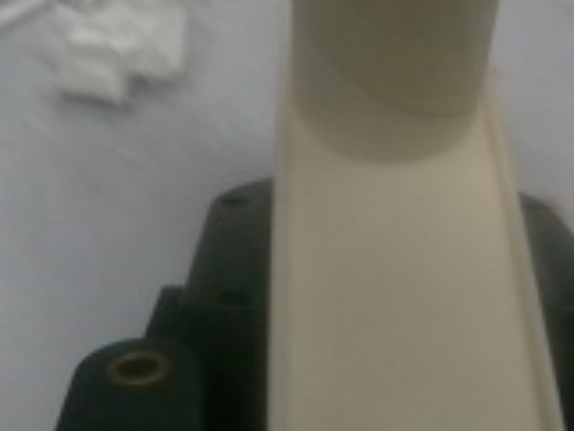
Can you tell how far pixel <237, 65> is from the camera? Don't use digits. Twenty-one centimetres
Give me the depth of pixel <30, 158>. Don't use digits. Nineteen centimetres
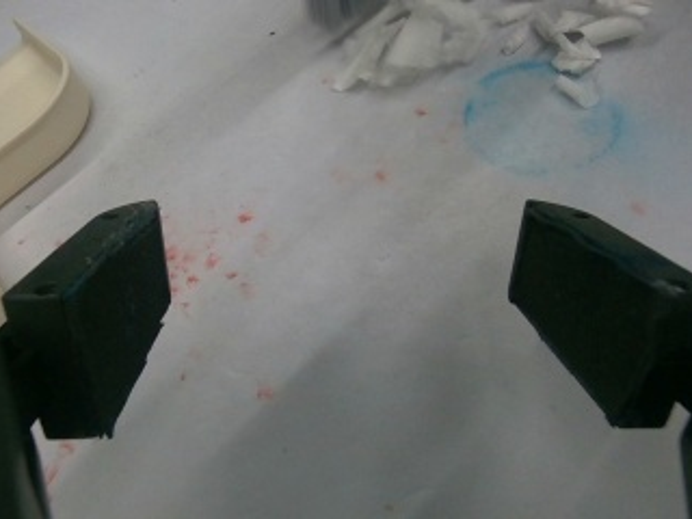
Can you tell how far pixel <314, 100> is from the camera? Don't use digits. Seventeen centimetres
Give me the depth of pixel <254, 143>. Don't use digits. Seventeen centimetres
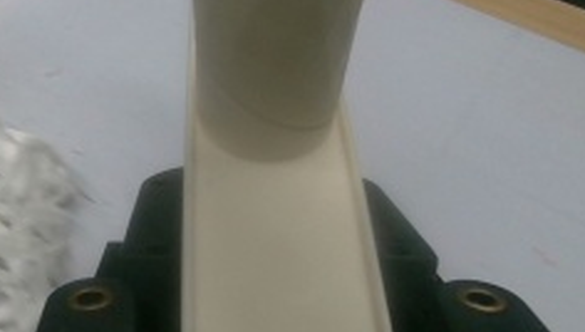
Can you tell how far pixel <325, 172> is from the camera? Don't use digits. Nine centimetres
Give me the depth of pixel <375, 303>. Don't use digits. Eight centimetres
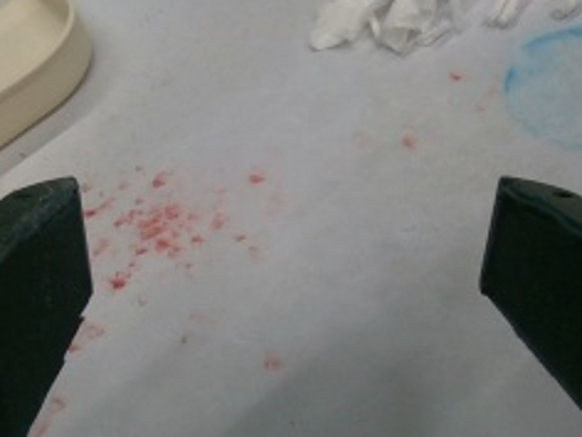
Can you tell how far pixel <356, 23> is from the camera? Don't use digits. Nineteen centimetres
Give me the depth of pixel <319, 112>. Don't use digits. Seventeen centimetres
